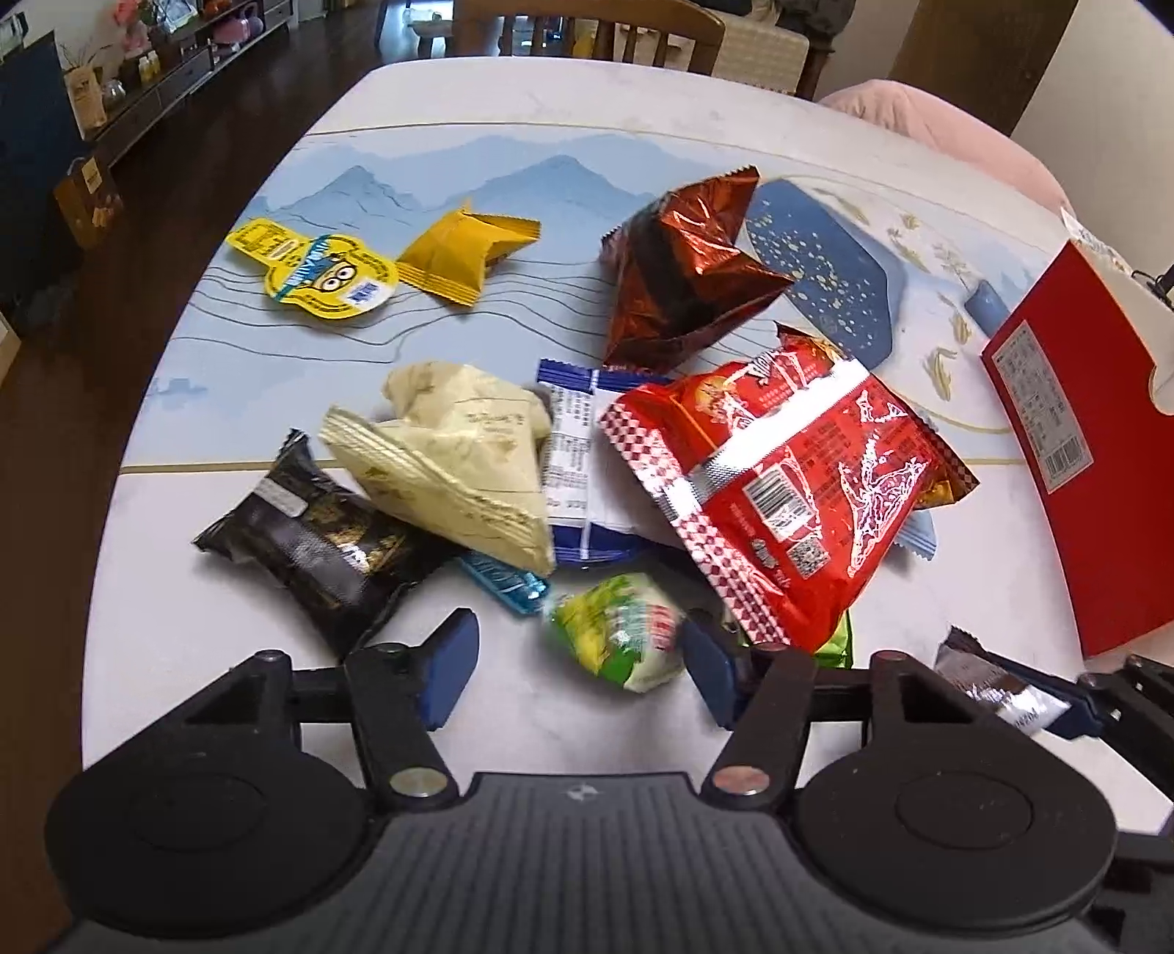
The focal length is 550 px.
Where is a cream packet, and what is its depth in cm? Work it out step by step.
Position in the image: (448, 456)
Edge pixels: (330, 408), (543, 484)
Size in pixels = sqrt((543 - 330)^2 + (484 - 408)^2) = 226 px
Physical size ≈ 6.0 cm
Depth = focal length * physical size / size in pixels = 550 * 6.0 / 226 = 14.6 cm
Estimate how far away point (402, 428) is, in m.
0.138
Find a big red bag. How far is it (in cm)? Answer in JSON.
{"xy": [793, 485], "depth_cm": 15.5}
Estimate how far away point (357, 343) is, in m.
0.218
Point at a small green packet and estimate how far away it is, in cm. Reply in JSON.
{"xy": [621, 639], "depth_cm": 15.6}
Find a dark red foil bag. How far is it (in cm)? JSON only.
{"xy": [683, 279], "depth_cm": 18.5}
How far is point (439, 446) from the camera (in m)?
0.138
